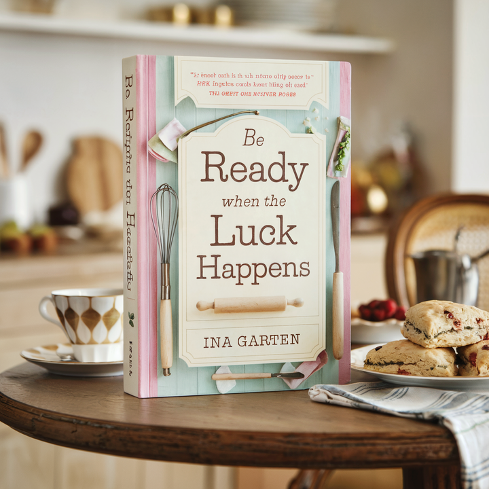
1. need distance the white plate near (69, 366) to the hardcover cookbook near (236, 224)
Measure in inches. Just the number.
7.7
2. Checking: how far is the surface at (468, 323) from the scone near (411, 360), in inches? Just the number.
2.2
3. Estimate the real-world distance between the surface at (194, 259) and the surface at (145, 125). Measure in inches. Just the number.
4.4
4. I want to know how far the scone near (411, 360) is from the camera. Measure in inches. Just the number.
31.3
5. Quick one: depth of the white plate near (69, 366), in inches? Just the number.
34.1
